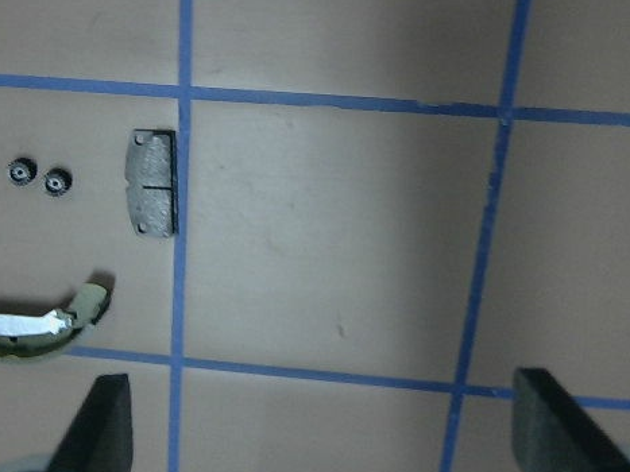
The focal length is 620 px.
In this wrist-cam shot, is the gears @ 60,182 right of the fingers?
No.
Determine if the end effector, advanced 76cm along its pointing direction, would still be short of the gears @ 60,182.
No.
